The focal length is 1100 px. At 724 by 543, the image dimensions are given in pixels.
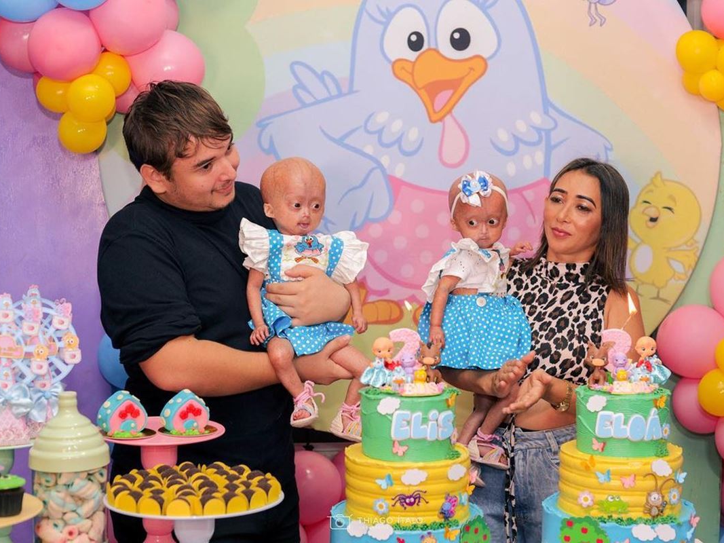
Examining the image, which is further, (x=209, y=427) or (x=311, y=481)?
(x=311, y=481)

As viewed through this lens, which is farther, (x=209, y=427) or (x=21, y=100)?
(x=21, y=100)

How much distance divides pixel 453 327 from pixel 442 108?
37.8 inches

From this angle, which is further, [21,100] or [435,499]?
[21,100]

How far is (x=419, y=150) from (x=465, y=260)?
2.24ft

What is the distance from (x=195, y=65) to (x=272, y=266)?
91 centimetres

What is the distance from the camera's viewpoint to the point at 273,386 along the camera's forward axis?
339 cm

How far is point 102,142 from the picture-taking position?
13.3ft

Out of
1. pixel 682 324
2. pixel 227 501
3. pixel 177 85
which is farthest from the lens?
pixel 682 324

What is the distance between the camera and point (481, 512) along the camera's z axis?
123 inches

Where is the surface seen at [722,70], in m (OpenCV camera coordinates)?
(1.34, -0.75, 4.05)

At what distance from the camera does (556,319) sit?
364 centimetres

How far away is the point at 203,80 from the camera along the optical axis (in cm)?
413

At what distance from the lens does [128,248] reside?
3.11m

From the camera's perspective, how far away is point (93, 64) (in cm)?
382

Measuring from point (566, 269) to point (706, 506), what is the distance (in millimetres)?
1267

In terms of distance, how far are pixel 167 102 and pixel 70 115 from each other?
863mm

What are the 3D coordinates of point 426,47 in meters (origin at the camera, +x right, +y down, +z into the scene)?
(0.25, -0.86, 4.18)

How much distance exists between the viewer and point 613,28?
4.20 m

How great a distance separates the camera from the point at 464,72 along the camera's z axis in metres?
4.19

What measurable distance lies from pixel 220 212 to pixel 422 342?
79 cm

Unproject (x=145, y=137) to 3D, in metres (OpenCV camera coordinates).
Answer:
(-0.62, -0.39, 3.17)

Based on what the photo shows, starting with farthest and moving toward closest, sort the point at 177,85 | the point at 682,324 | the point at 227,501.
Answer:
the point at 682,324, the point at 177,85, the point at 227,501
